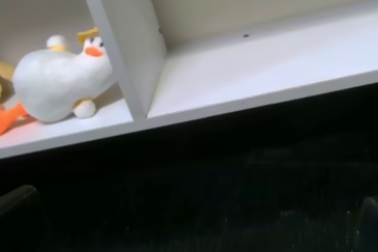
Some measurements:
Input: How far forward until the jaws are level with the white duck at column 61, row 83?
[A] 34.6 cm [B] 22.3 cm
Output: B
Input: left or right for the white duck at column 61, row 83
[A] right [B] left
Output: B
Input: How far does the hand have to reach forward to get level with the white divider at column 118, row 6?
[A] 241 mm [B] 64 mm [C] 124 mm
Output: A
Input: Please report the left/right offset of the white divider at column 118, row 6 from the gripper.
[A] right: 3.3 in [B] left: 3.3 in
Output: B
